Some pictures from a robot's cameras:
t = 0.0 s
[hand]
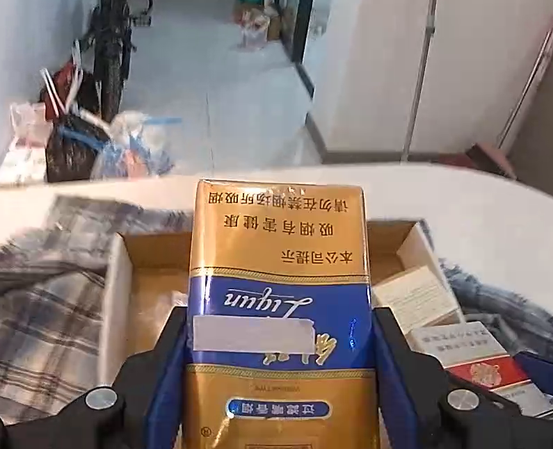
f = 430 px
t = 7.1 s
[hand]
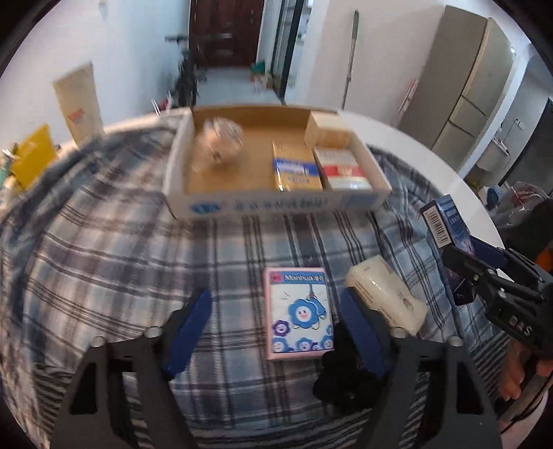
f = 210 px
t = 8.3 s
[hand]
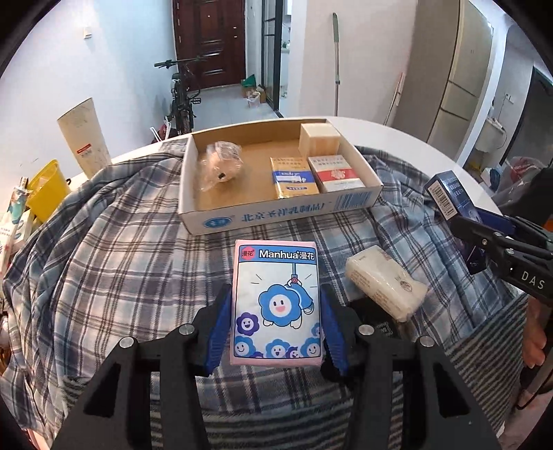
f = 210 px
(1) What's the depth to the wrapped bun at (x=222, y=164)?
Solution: about 0.245 meters
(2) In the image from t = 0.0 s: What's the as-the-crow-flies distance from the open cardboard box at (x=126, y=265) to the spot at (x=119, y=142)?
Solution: about 1.209 meters
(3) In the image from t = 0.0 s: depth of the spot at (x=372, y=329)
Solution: about 0.108 meters
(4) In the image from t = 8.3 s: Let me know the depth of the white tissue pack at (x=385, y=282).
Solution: about 0.154 meters
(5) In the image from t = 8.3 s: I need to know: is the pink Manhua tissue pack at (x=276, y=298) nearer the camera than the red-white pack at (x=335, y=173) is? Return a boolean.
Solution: true
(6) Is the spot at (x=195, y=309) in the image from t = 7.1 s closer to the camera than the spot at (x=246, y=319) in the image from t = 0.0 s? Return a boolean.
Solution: true
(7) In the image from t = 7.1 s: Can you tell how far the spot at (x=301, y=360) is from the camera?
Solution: about 0.145 meters
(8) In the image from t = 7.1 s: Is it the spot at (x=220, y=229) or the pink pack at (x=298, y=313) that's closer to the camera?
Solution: the pink pack at (x=298, y=313)
